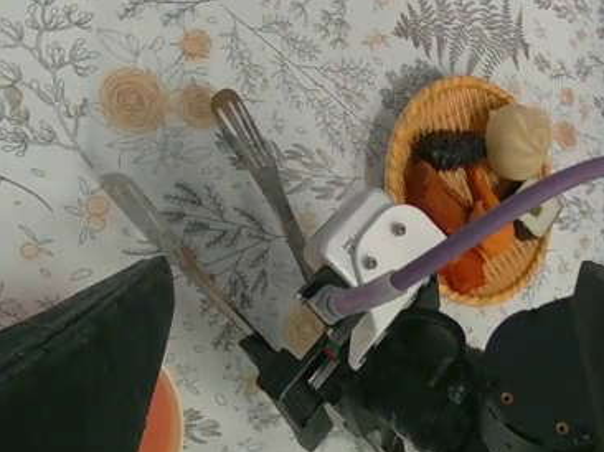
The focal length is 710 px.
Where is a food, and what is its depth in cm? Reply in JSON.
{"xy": [519, 127], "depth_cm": 54.5}
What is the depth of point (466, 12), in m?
0.60
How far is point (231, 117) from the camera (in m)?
0.45
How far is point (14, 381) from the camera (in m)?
0.09
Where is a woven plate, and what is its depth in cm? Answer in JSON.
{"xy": [456, 103], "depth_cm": 55.5}
